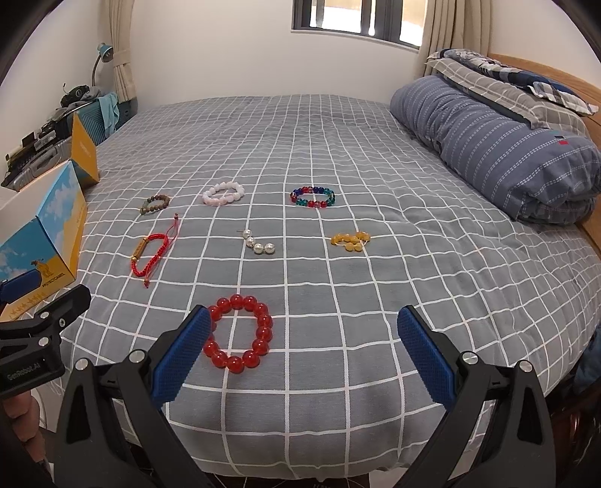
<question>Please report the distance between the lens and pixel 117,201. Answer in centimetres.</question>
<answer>33.9 cm</answer>
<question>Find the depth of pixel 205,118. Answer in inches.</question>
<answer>32.9 in</answer>
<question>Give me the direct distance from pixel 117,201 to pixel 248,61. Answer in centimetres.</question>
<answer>103.4 cm</answer>
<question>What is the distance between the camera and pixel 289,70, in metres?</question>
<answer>0.949 m</answer>
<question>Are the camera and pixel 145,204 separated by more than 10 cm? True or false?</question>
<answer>True</answer>
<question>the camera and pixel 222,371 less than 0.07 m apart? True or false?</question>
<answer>False</answer>
